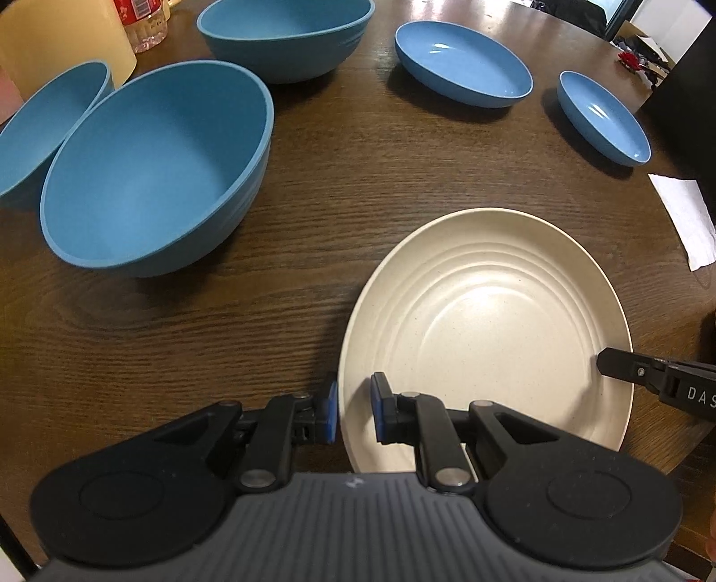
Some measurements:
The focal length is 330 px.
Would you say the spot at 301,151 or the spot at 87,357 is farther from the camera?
the spot at 301,151

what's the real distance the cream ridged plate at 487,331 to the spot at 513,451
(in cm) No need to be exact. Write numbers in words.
thirteen centimetres

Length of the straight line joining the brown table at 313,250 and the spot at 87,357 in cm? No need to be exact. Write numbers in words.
seventeen centimetres

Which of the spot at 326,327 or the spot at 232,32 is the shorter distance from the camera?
the spot at 326,327

